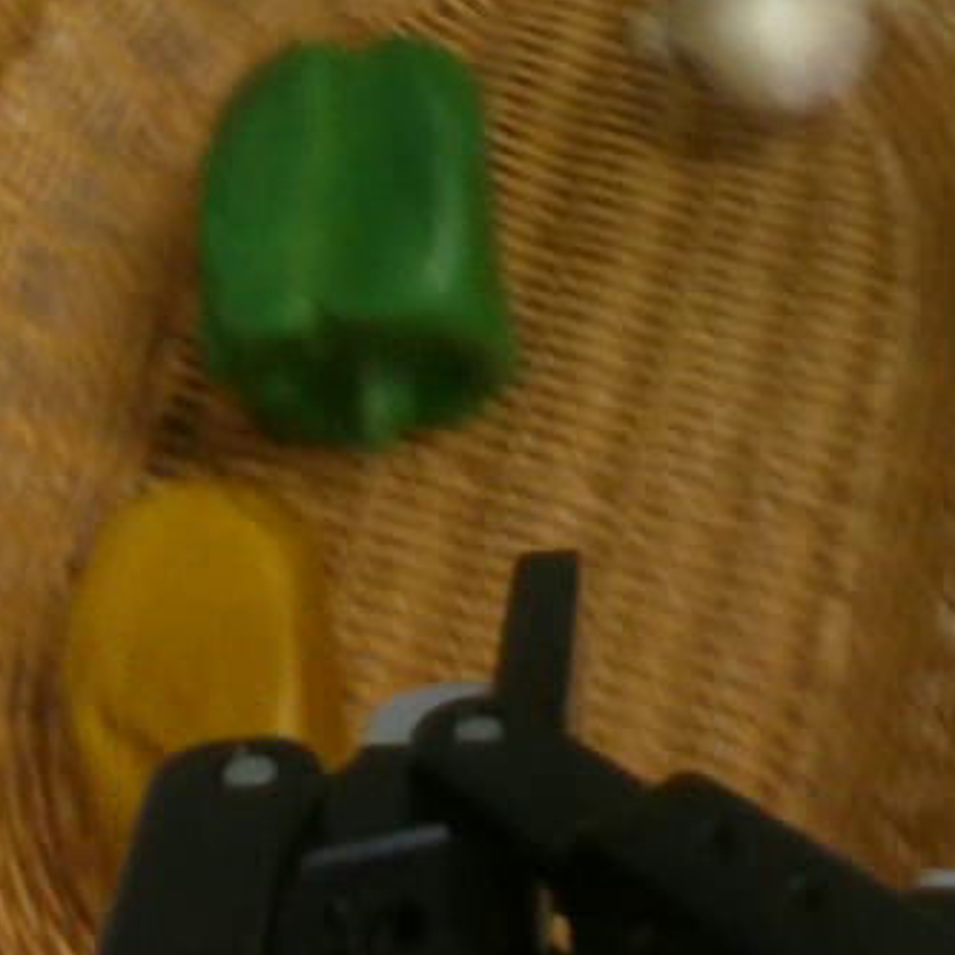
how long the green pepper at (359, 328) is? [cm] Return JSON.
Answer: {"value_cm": 8.5}
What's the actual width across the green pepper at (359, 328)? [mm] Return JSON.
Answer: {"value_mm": 58}
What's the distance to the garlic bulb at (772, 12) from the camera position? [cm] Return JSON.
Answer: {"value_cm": 39.2}
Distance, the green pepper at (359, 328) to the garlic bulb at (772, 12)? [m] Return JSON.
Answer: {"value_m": 0.120}
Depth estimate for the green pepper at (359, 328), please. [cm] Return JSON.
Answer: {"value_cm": 34.3}
